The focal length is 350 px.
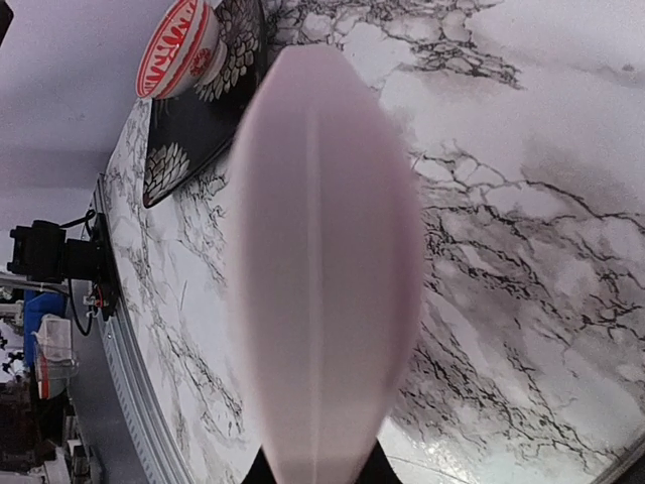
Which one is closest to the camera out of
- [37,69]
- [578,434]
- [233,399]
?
[578,434]

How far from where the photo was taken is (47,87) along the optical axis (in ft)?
1.458

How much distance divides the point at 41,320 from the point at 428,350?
3.087 feet

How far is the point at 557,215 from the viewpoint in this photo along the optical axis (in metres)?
0.118

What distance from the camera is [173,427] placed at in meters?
0.287

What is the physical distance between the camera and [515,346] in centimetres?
12.2

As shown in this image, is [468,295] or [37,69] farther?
[37,69]

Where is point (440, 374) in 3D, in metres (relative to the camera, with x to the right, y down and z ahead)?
(0.057, 0.060, 0.142)

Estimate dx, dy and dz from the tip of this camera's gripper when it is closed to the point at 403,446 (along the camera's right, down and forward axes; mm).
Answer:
(42, 49, 52)

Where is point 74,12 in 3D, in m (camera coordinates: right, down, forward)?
(-0.399, -0.377, 0.394)

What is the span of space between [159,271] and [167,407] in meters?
0.140

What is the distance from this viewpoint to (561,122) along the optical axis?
0.390ft

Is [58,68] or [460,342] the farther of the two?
[58,68]

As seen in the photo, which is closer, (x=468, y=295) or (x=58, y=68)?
(x=468, y=295)

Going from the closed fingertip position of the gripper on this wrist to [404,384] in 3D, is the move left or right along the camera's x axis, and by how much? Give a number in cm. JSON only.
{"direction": "right", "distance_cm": 4.2}

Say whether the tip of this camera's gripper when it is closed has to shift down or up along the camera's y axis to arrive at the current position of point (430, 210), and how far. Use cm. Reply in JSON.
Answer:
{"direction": "up", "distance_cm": 6.6}

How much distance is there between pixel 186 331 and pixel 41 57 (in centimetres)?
53.8

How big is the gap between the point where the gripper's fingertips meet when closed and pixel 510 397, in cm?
8.6

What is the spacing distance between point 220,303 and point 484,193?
198 millimetres

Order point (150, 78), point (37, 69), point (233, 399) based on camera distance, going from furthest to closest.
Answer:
point (37, 69)
point (150, 78)
point (233, 399)

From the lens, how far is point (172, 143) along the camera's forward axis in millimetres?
335

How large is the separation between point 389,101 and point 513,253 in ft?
0.348

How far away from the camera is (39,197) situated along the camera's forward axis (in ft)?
1.846

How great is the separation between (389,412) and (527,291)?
87mm

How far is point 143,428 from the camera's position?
33.9 centimetres

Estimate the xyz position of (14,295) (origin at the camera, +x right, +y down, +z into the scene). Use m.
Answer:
(-1.134, 0.212, 0.963)

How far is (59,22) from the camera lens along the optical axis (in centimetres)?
38.9
